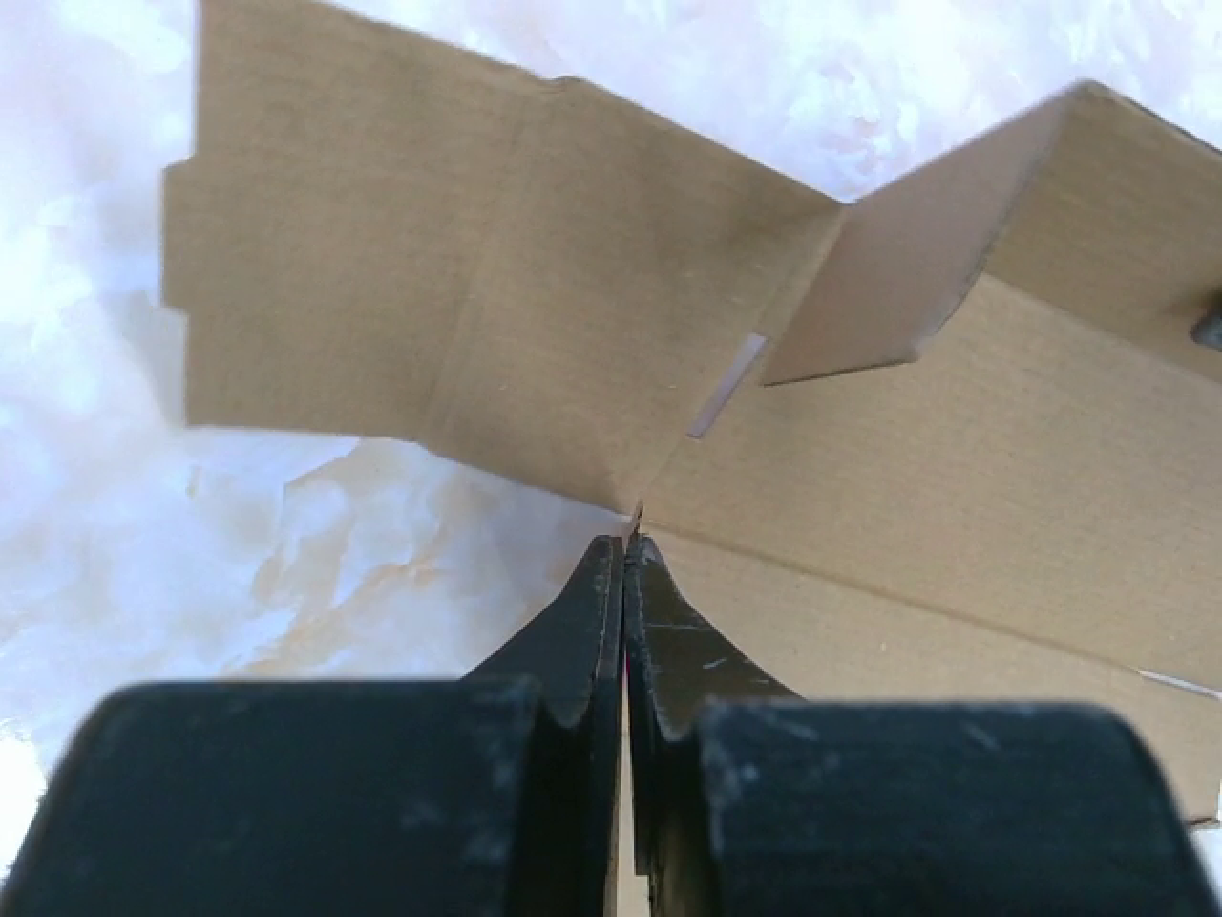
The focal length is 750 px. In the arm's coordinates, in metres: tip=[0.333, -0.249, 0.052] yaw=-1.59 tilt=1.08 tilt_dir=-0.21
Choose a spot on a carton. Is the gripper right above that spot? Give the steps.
Carton: at (909, 421)
Spot straight below the gripper: (578, 562)
Gap right in the image ≈ 0.066 m
Gap up in the image ≈ 0.031 m
Image right, in the arm's axes = (cos(yaw), sin(yaw)) = (cos(-1.59), sin(-1.59)) = (-0.019, -1.000)
Image up, in the arm's axes = (-sin(yaw), cos(yaw)) = (1.000, -0.019)
Move = gap right · image right + gap up · image up = 0.066 · (-0.019, -1.000) + 0.031 · (1.000, -0.019) = (0.030, -0.067) m
Goal = tip + move = (0.333, -0.249) + (0.030, -0.067) = (0.363, -0.316) m
Length of the move = √(0.030² + (-0.067)²) = 0.073 m
Lined up (within 0.02 m)? 0.073 ≥ 0.02, so no
